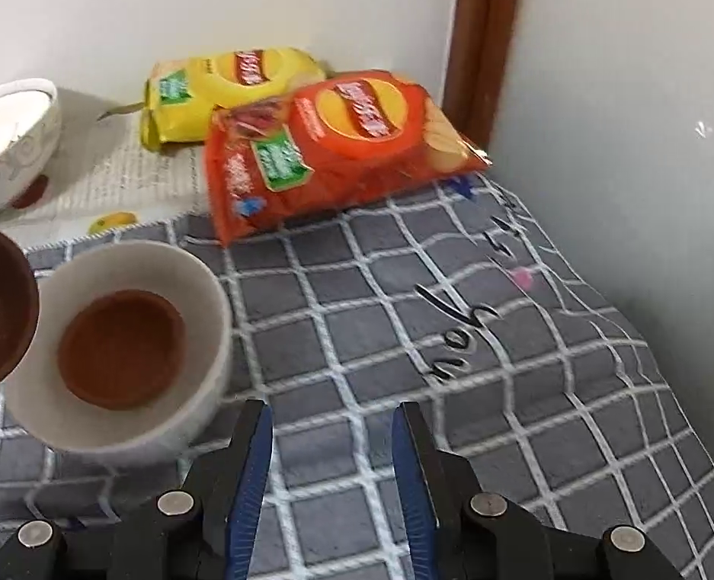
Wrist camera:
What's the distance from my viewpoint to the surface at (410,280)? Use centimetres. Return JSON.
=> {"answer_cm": 30.3}
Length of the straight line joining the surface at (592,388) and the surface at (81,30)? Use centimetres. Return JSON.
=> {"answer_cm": 54.8}
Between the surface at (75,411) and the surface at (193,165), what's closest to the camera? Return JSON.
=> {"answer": "surface at (75,411)"}
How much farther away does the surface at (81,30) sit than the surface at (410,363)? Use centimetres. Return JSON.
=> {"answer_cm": 11.9}
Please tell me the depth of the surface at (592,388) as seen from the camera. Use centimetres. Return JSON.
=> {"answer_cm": 25.3}
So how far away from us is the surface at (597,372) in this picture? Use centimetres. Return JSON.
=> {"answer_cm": 25.7}
